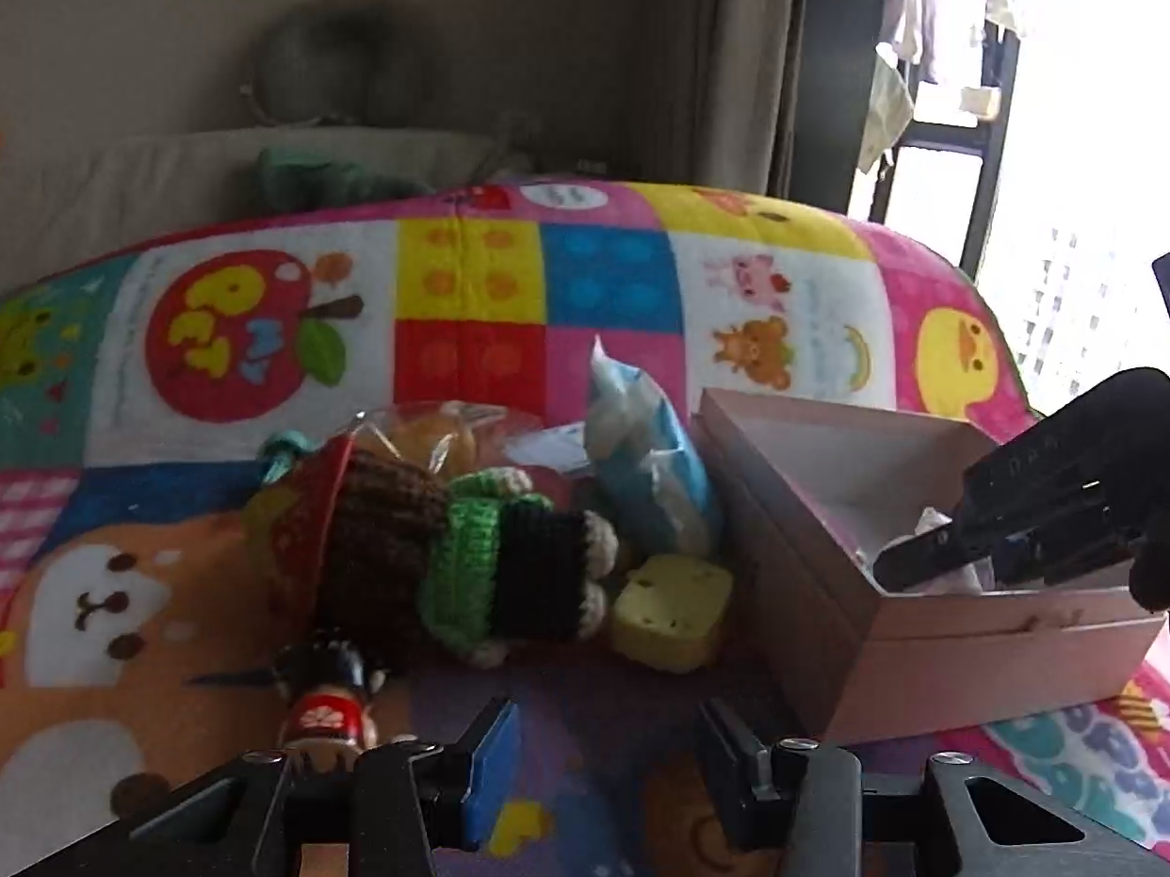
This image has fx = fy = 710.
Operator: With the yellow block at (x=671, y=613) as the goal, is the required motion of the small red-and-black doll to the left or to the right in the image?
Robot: right
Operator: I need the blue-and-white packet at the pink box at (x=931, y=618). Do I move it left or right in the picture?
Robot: right
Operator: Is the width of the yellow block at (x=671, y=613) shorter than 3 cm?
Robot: no
